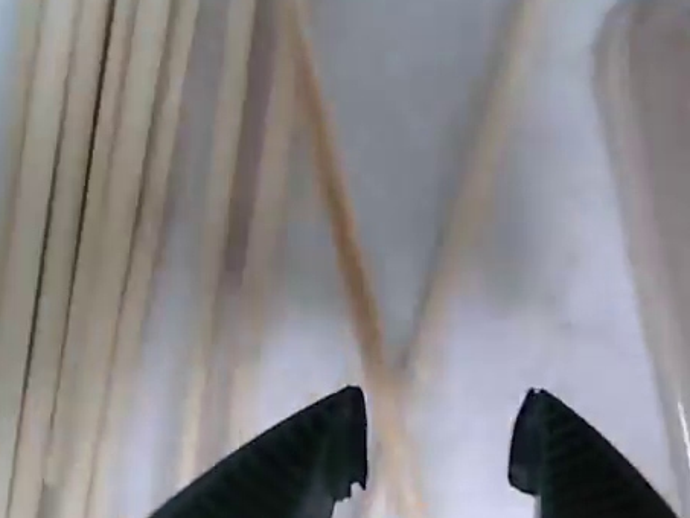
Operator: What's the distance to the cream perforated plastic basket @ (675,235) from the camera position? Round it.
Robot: ~14 cm
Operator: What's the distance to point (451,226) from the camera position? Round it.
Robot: ~14 cm
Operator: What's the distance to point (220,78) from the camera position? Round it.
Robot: ~13 cm
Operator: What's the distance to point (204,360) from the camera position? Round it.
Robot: ~14 cm
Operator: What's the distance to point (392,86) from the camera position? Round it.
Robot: ~13 cm
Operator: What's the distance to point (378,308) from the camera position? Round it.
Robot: ~14 cm
